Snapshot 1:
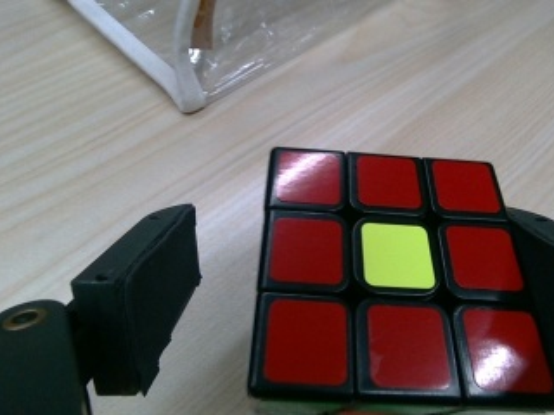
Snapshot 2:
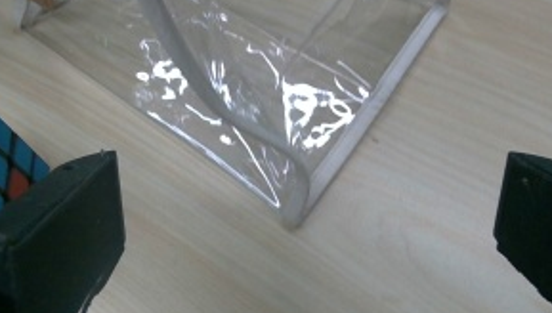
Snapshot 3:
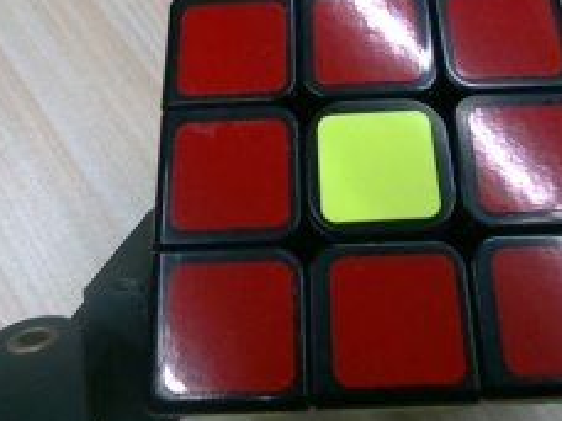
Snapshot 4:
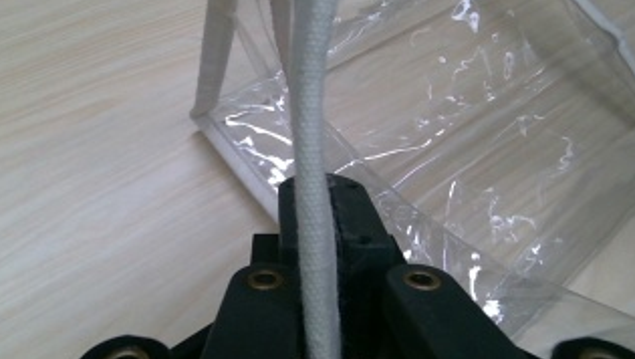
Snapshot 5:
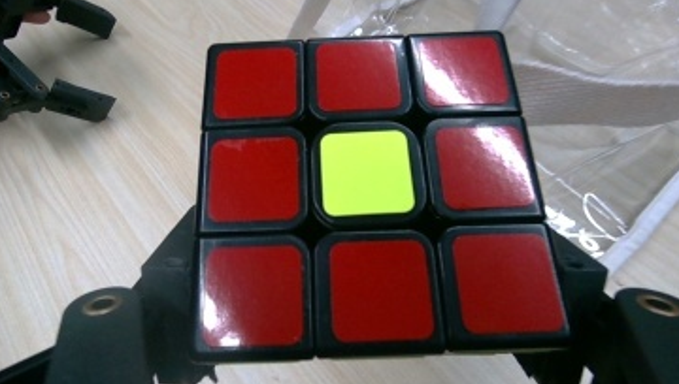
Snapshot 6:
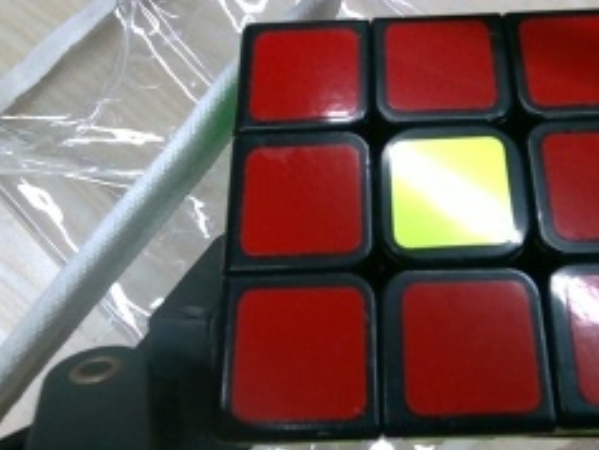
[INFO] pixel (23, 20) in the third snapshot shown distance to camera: 15.0cm
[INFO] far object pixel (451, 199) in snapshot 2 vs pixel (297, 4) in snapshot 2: pixel (297, 4) in snapshot 2
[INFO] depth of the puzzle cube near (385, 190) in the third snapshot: 5.6cm
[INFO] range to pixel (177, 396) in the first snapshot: 11.6cm
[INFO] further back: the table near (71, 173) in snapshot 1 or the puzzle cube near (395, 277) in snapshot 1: the table
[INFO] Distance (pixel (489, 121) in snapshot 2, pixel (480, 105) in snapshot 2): 1.2cm
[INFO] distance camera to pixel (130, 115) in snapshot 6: 26.0cm
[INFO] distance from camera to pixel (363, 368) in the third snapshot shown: 5.1cm
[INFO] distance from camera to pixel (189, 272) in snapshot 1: 9.6cm
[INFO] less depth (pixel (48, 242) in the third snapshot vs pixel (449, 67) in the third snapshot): pixel (449, 67) in the third snapshot
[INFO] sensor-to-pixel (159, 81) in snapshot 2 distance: 26.8cm
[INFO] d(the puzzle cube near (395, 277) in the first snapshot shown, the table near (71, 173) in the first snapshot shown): 14.2cm
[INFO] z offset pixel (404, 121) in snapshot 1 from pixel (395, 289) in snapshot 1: 10.9cm
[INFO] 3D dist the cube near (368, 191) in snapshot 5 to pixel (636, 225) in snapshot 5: 26.3cm
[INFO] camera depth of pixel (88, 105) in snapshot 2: 25.9cm
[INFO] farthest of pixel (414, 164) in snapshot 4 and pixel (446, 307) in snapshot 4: pixel (414, 164) in snapshot 4
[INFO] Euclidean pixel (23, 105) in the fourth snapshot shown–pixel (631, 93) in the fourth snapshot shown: 40.0cm
